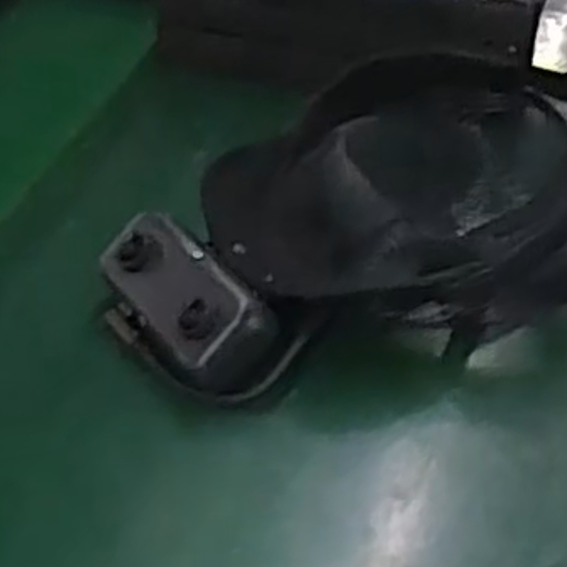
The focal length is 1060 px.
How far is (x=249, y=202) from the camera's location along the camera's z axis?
586 mm

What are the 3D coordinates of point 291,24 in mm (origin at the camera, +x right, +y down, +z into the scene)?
(6, -164, 702)

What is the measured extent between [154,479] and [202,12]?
0.35 meters

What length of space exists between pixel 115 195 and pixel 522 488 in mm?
297

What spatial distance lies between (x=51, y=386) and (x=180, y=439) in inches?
2.69

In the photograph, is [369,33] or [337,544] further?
[369,33]

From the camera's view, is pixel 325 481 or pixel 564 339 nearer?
pixel 325 481

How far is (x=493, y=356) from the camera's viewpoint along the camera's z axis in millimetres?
545

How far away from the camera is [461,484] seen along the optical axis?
0.48 m

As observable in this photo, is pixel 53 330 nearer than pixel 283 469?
No

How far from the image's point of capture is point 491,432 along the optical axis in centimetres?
50.6

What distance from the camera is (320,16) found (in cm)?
69.5

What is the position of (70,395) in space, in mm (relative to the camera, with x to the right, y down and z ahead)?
(-101, 54, 514)

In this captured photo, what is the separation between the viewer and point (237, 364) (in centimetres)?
50.6

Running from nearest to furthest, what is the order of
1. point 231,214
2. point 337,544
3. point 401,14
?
point 337,544
point 231,214
point 401,14

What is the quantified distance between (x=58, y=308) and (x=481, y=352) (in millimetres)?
219

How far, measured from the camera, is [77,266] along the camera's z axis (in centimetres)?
58.3

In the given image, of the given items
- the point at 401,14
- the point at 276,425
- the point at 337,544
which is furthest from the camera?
the point at 401,14

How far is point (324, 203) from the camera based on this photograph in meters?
0.59

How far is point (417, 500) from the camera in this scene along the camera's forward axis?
0.48 metres

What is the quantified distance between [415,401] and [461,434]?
0.099 feet

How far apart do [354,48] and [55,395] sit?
12.28 inches

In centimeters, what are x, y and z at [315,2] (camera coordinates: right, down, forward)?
(2.1, -17.6, 69.3)
